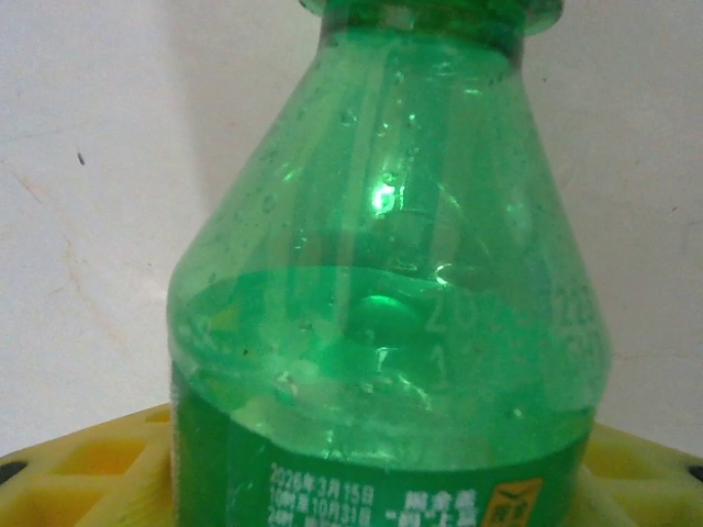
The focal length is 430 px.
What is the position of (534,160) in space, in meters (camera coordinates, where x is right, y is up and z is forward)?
(0.037, 0.020, 0.085)

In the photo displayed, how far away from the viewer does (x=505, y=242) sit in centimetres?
8.3

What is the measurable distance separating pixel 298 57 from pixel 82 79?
0.051m

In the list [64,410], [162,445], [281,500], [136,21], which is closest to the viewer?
[281,500]

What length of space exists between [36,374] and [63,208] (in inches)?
2.03

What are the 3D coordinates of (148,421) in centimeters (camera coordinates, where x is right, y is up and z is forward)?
(-3.6, -2.9, 7.7)

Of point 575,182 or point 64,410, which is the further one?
point 64,410

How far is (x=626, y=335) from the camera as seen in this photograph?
0.092 meters

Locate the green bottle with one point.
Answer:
(386, 328)

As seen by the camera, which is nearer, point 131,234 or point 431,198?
point 431,198

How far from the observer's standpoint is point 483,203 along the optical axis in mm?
82

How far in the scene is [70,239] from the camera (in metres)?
0.109

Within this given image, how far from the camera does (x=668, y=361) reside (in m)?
0.092

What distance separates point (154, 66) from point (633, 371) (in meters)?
0.125

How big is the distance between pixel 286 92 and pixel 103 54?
43mm

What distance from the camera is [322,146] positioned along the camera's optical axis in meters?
0.085

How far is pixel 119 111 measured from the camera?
0.098 m

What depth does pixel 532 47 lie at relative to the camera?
81mm
